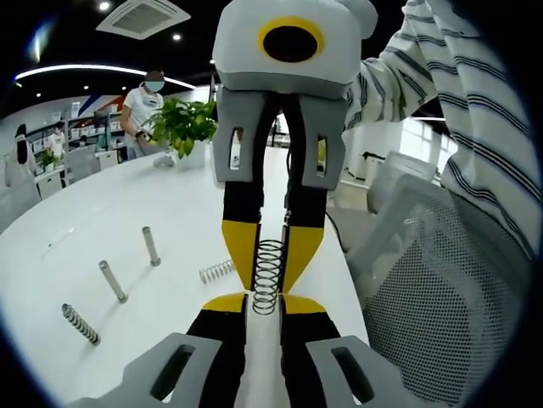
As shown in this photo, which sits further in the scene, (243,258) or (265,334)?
(265,334)

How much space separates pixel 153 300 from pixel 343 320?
0.220 m

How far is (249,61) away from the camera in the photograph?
0.211 feet

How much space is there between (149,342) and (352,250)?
0.309 metres

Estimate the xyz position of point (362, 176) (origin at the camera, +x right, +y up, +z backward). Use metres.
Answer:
(2.268, 0.850, -3.792)

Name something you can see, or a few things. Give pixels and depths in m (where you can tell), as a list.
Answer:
- sleeved spring (81, 323)
- loose spring (216, 270): 0.223 m
- held spring (267, 275): 0.110 m

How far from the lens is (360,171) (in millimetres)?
3897

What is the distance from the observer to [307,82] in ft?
0.257

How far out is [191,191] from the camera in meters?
0.480

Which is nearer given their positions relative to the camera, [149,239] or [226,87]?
[226,87]

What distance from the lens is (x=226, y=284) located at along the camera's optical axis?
206mm

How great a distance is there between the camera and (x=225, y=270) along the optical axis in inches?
8.90

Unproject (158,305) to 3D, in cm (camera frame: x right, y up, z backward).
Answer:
(-12.4, -10.6, -15.6)

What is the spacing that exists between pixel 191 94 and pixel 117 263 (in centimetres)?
617.5

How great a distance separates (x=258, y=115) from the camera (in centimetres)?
9.5

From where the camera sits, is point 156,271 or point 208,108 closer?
point 156,271

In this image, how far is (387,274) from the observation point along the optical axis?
0.204 m

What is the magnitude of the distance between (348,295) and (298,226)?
164mm
